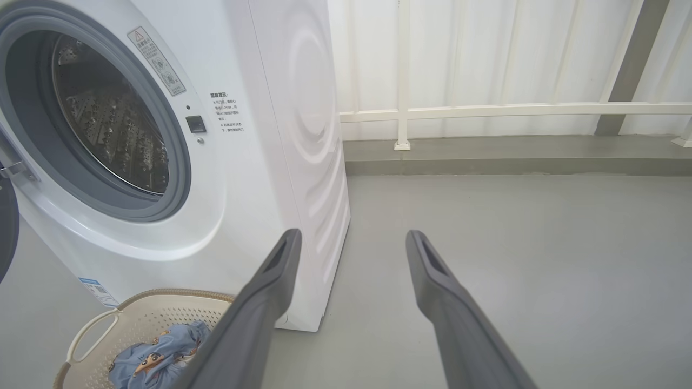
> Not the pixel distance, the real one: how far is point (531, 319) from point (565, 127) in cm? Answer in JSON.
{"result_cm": 108.9}
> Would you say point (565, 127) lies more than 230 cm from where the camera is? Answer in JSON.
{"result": false}
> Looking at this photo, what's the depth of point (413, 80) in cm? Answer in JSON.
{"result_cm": 113.9}
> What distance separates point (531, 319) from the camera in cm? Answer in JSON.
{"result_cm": 56.5}
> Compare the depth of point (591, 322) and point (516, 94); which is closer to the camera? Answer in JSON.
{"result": "point (591, 322)"}
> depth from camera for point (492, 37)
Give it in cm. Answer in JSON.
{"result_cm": 98.4}
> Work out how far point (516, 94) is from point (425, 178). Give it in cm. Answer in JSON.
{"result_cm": 49.3}
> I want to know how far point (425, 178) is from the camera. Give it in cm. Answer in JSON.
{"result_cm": 114.9}
